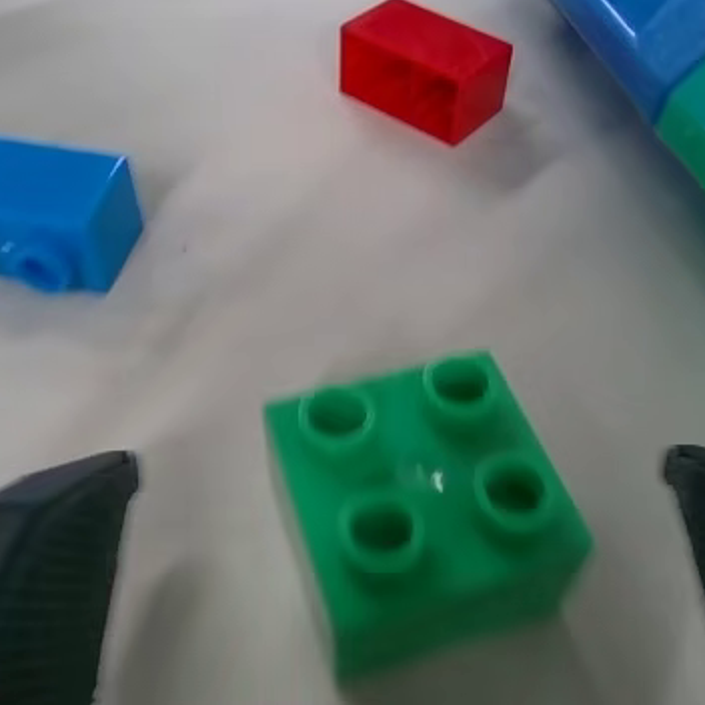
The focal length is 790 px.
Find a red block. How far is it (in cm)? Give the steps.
Position in the image: (415, 63)
Edge pixels: (342, 35), (502, 103)
Size in pixels = √((502 - 342)² + (103 - 35)²) = 174 px
True size ≈ 3.9 cm
Depth = focal length × true size / size in pixels = 790 × 3.9 / 174 = 17.7 cm
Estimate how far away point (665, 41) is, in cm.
12.9
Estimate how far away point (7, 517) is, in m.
0.07
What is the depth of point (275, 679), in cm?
10.5
